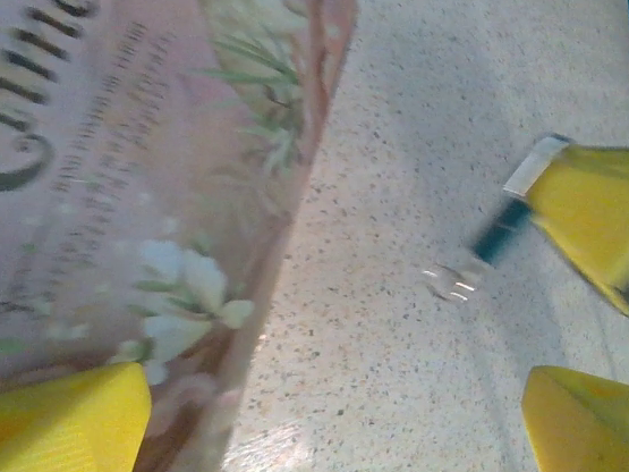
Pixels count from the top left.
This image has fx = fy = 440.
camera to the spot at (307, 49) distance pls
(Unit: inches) 5.4
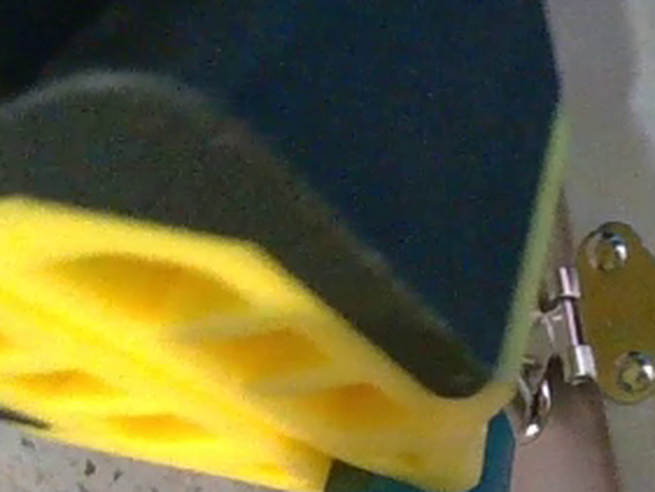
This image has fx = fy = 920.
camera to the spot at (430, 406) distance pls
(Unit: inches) 2.4
